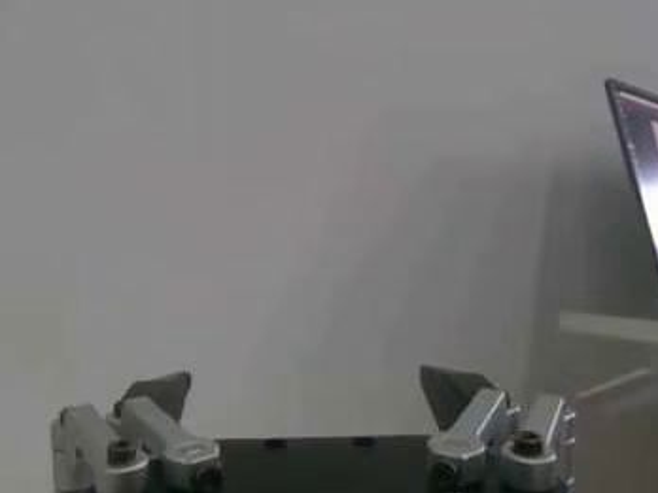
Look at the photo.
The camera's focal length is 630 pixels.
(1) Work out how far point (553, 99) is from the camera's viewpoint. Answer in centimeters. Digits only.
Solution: 68.0
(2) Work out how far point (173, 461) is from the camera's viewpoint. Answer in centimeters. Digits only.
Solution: 14.1
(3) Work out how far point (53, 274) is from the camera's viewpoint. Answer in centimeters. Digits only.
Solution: 49.4
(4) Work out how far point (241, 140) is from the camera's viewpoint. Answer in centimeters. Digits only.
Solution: 55.1
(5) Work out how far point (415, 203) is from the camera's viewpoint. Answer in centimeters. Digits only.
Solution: 61.4
